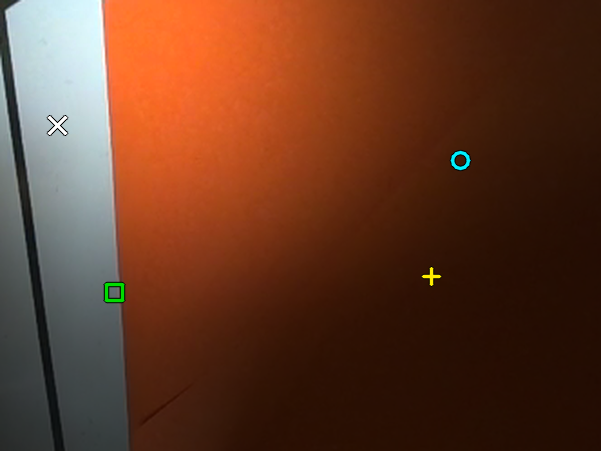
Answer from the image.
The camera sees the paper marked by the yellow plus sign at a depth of 6.6 cm.
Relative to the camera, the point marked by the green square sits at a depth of 10.6 cm.
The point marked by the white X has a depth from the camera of 11.2 cm.
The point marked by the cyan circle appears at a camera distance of 6.4 cm.
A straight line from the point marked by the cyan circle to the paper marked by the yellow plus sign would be 1.0 cm long.
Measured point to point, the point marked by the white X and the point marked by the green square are 2.9 cm apart.
